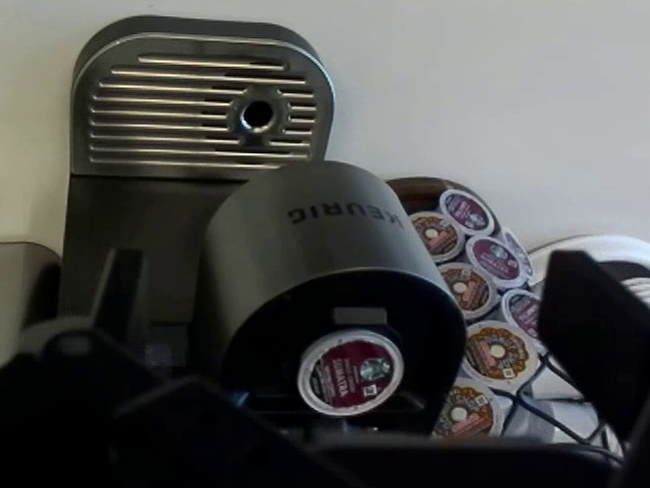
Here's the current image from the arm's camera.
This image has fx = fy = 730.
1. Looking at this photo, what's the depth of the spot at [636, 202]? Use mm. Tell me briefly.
Its depth is about 758 mm.
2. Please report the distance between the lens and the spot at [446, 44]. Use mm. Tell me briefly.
About 599 mm.
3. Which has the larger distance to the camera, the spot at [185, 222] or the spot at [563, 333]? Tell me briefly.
The spot at [185, 222] is farther.
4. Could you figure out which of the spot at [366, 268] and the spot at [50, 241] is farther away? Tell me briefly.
The more distant is the spot at [50, 241].
